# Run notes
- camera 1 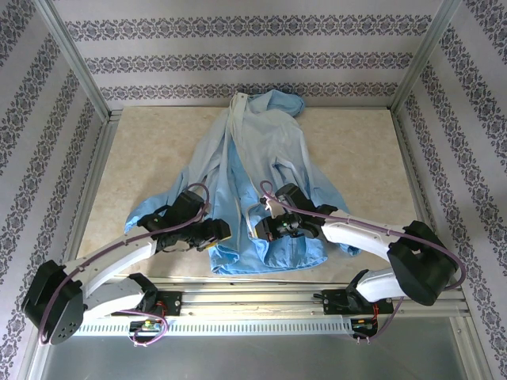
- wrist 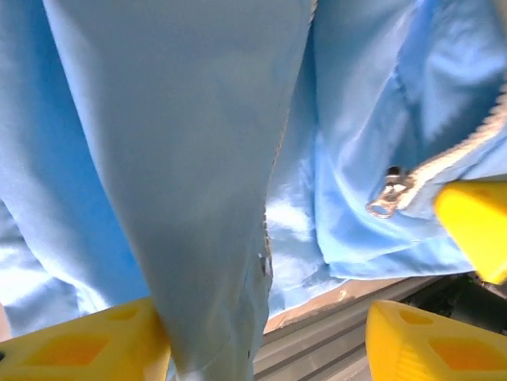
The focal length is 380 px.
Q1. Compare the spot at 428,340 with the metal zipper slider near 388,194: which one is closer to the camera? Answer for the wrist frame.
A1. the spot at 428,340

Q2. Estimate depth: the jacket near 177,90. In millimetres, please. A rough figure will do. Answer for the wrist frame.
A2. 90 mm

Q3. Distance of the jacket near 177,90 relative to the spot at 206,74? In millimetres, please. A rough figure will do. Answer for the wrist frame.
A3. 9 mm

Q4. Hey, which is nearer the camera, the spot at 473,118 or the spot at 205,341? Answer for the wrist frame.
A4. the spot at 205,341

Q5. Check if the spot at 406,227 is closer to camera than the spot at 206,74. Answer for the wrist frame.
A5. no

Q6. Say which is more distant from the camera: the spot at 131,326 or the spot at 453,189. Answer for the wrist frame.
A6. the spot at 453,189

